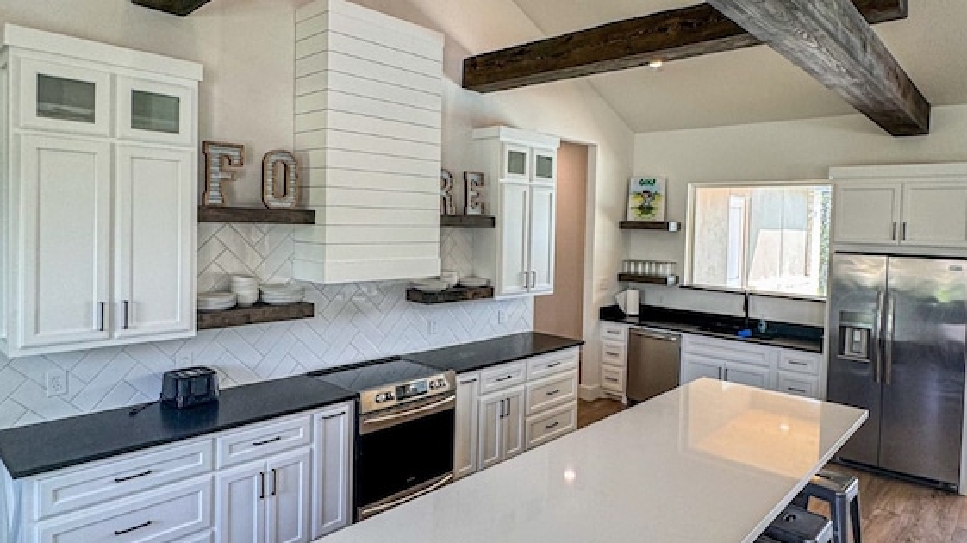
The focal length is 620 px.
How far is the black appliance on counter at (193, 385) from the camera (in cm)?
296.1
